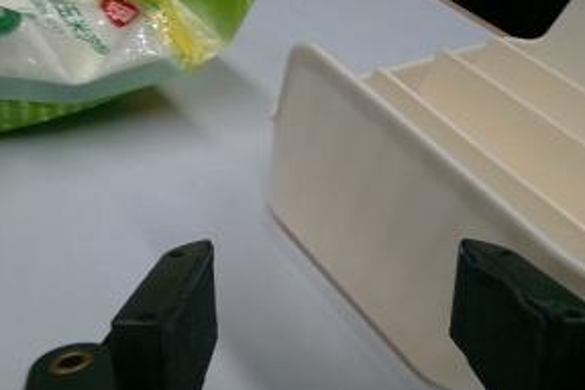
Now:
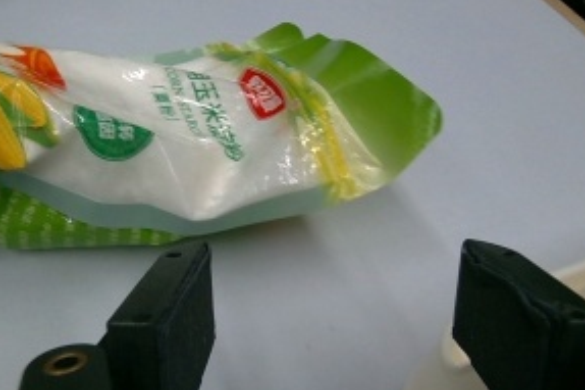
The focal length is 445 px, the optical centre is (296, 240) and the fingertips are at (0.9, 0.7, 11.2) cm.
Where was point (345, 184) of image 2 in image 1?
[196, 55]
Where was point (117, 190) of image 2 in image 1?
out of view
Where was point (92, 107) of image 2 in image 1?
out of view
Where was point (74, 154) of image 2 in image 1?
out of view
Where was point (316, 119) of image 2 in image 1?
[162, 9]
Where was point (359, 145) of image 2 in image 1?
[200, 24]
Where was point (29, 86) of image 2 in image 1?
out of view
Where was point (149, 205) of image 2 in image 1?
[31, 79]
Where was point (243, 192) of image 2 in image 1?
[110, 62]
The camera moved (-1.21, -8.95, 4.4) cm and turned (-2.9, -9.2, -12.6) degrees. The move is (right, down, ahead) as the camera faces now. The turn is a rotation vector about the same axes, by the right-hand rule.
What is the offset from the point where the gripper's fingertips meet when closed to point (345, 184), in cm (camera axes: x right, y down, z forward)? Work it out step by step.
Match in image 1: (196, 55)
Lens distortion: small
With the camera's turn undone = (196, 55) rotated by (2.9, 9.2, 12.6) degrees = (312, 21)
Shift in y = 21 - 184 = -163 px
Pixels from centre = 21 - 240 = -219 px
Depth = (focal length * move down - pixels from centre * move ahead) / shift = (445 * (-8.95) - (-219) * 4.4) / (-163) = (-3982.75 - (-963.6)) / (-163) = -3019.15 / (-163) = 18.5 cm
Right of the camera = (x - centre x) * depth / focal length = (345 - 296) * 18.5 / 445 = 2.0 cm
Down from the camera = (y - centre y) * depth / focal length = (184 - 240) * 18.5 / 445 = -2.3 cm
From the fingertips = (right, down, depth) - fingertips = (2.0, -2.3, 18.5) - (0.9, 0.7, 11.2) = (1.1, -3.0, 7.3) cm
Is that point where the fingertips would close? no
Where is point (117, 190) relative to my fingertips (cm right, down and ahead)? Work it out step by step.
Match in image 1: out of view, so can't triangulate
Depth ≈ 15.3 cm
Right of the camera = (x - centre x) * depth / focal length = (117 - 296) * 15.3 / 445 = -6.2 cm
Down from the camera = (y - centre y) * depth / focal length = (190 - 240) * 15.3 / 445 = -1.7 cm
From the fingertips = (right, down, depth) - fingertips = (-6.2, -1.7, 15.3) - (0.9, 0.7, 11.2) = (-7.1, -2.4, 4.1) cm
Is that point where the fingertips would close? no
